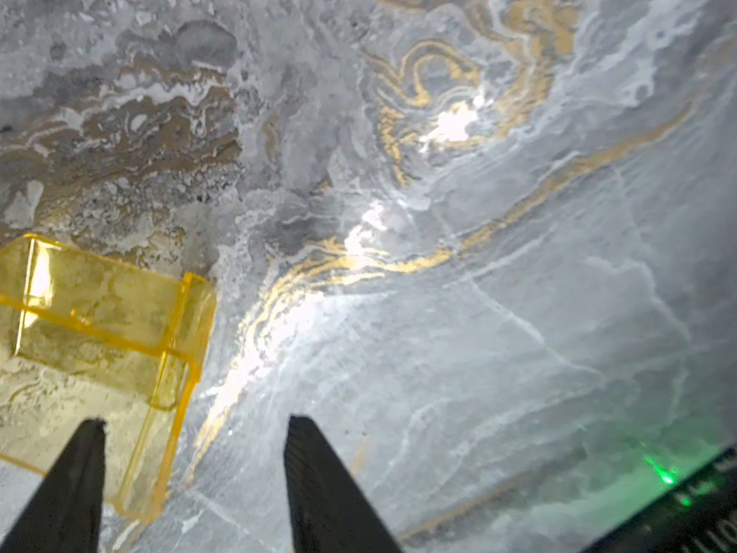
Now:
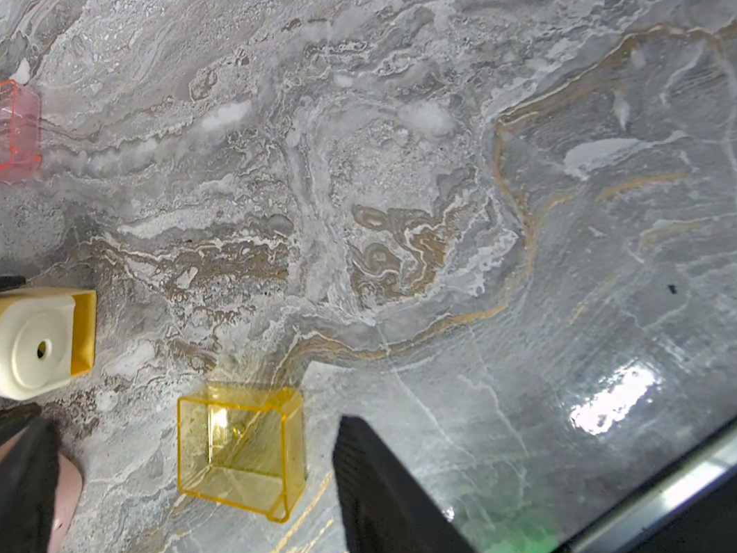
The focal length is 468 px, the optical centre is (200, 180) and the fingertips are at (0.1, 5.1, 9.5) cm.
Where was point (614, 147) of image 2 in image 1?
out of view
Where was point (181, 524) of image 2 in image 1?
out of view
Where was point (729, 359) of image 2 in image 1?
out of view
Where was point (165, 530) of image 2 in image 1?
out of view
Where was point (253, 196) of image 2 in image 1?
out of view
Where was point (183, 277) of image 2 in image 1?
[17, 206]
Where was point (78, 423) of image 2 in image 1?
out of view
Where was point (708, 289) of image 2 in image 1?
out of view
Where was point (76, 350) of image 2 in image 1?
out of view
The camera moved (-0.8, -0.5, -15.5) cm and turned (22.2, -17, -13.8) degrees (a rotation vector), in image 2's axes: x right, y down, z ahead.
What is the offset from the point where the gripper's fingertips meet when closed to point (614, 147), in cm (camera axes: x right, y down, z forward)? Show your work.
Match in image 1: out of view, so can't triangulate
Depth ≈ 20.9 cm
Right of the camera = (x - centre x) · depth / focal length = (614 - 200) · 20.9 / 468 = 18.5 cm
Down from the camera = (y - centre y) · depth / focal length = (147 - 180) · 20.9 / 468 = -1.5 cm
Offset = (right, down, depth) - fingertips = (18.5, -1.5, 20.9) - (0.1, 5.1, 9.5) = (18.4, -6.6, 11.4) cm
Is that point where the fingertips would close? no
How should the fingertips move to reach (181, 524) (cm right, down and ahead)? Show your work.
Match in image 1: out of view, so can't triangulate
Depth ≈ 26.8 cm
Right of the camera ≈ -1.1 cm
Down from the camera ≈ 18.4 cm
Offset = (right, down, depth) - fingertips = (-1.1, 18.4, 26.8) - (0.1, 5.1, 9.5) = (-1.2, 13.3, 17.3) cm
Is that point where the fingertips would close? no
